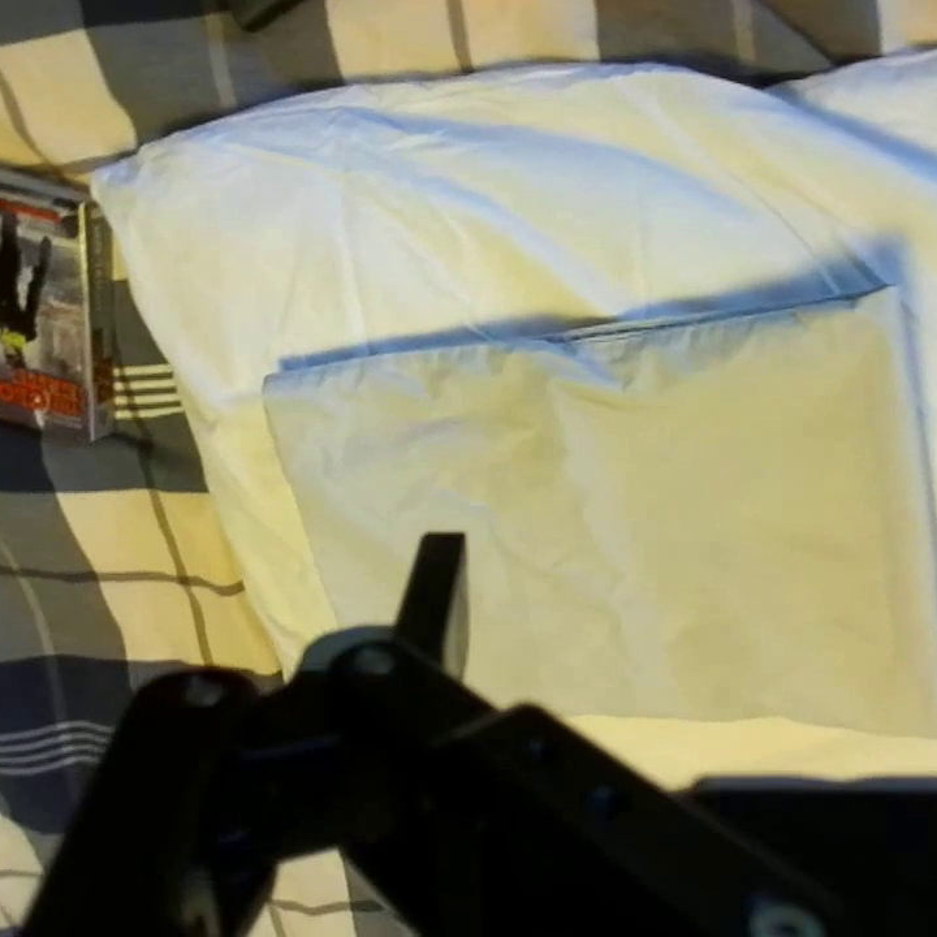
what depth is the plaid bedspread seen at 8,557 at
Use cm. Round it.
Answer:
77 centimetres
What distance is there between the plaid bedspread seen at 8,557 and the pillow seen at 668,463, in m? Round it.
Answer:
0.57 metres
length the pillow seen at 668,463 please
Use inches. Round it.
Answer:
14 inches
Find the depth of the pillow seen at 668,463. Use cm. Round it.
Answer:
50 centimetres
